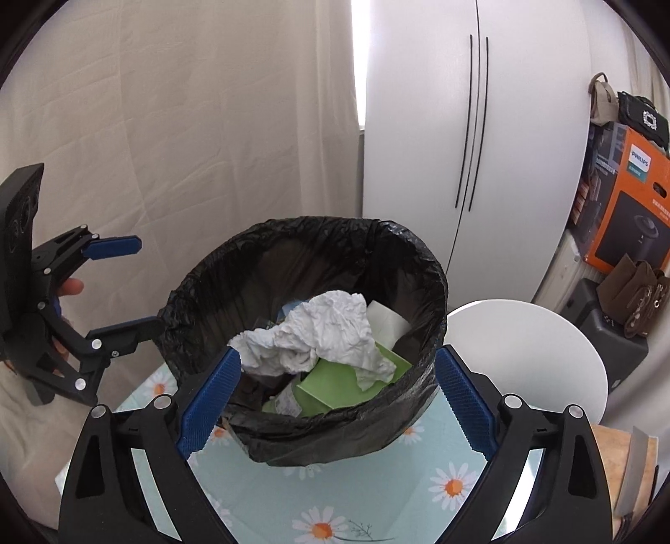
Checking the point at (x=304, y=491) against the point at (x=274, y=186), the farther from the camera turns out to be the point at (x=274, y=186).
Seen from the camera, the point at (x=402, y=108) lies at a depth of 89.1 centimetres.
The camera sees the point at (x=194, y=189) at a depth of 50.3 centimetres.
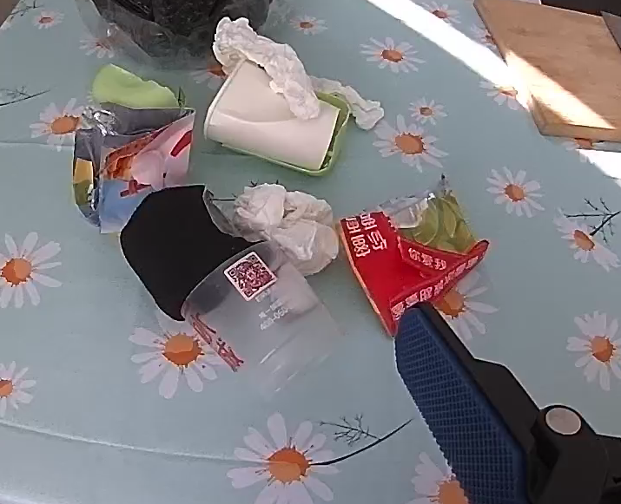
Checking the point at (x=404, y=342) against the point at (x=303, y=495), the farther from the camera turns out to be the point at (x=303, y=495).
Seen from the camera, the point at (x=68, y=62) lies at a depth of 47.6 centimetres.
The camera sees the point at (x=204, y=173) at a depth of 41.1 centimetres.
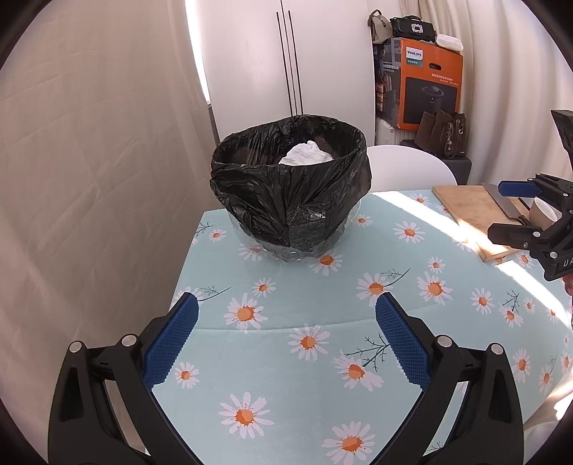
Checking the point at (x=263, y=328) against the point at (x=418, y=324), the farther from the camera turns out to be the point at (x=263, y=328).
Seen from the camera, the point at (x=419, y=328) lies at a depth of 7.2 centimetres.
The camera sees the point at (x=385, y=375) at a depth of 21.3 centimetres.
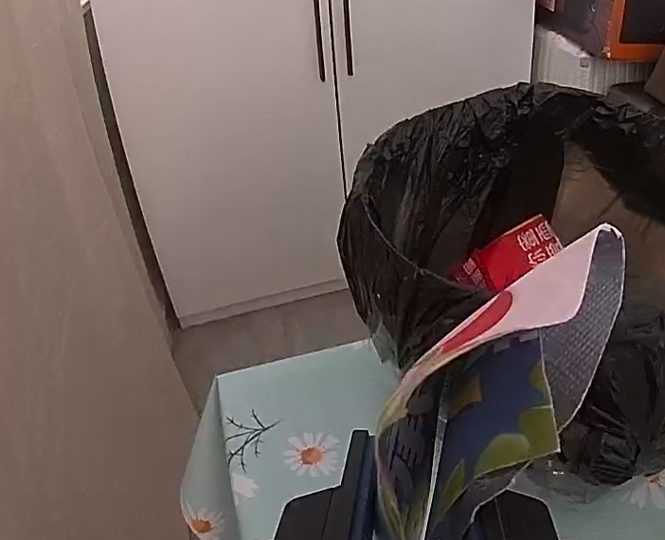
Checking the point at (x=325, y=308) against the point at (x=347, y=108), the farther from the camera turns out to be the point at (x=325, y=308).
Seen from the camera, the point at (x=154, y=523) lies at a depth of 80.9 centimetres.
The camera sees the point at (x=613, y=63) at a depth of 112.1 centimetres.
